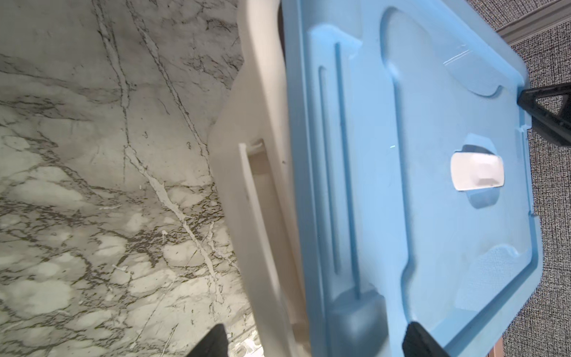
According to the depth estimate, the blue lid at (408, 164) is 12.5 centimetres from the camera.
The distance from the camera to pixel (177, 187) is 23.8 centimetres.
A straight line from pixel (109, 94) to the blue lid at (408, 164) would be 23.6 centimetres long.
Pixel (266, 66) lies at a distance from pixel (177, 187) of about 17.4 centimetres.
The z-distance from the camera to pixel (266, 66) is 9.9 centimetres.
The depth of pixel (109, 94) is 22.2 centimetres.
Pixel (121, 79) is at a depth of 22.8 centimetres.
